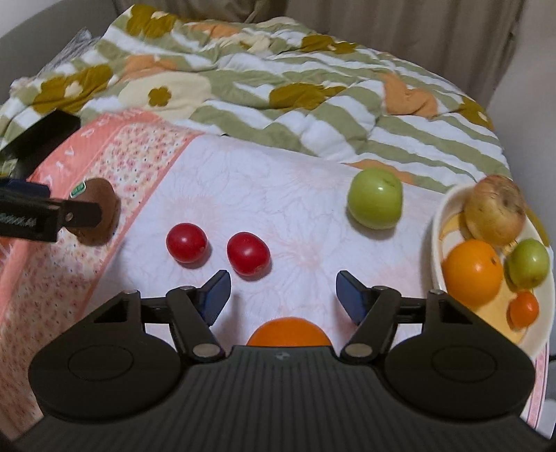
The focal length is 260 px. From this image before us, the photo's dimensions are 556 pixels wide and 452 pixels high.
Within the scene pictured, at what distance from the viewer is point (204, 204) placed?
0.747 feet

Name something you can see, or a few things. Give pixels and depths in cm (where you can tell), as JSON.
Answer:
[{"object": "kiwi", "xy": [104, 208]}, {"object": "tomatoes", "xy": [248, 254], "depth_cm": 18.3}, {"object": "bowl", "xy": [438, 222], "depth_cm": 19.3}, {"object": "small mandarin", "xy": [524, 309]}, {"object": "large orange", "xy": [290, 332], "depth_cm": 13.7}, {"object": "yellow-brown apple", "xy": [495, 210], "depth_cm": 17.6}]

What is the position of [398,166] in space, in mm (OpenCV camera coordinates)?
(253, -108, 515)

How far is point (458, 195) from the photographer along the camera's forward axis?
217mm

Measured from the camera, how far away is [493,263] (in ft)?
0.50

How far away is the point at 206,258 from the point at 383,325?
0.16 m

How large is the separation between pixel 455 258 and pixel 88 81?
1068mm

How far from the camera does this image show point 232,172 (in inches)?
9.81

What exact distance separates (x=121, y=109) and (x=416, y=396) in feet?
2.59

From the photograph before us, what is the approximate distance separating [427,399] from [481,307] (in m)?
0.22

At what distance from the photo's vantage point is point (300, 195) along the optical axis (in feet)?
0.79

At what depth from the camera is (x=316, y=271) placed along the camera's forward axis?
20.1 cm

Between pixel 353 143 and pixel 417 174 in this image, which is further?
pixel 353 143

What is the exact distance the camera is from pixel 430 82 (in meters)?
0.80

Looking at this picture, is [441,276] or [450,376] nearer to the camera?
[450,376]

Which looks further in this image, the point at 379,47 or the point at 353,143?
the point at 379,47

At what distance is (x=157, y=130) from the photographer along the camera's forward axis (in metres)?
0.28

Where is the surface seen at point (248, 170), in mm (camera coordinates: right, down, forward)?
(-32, -45, 252)
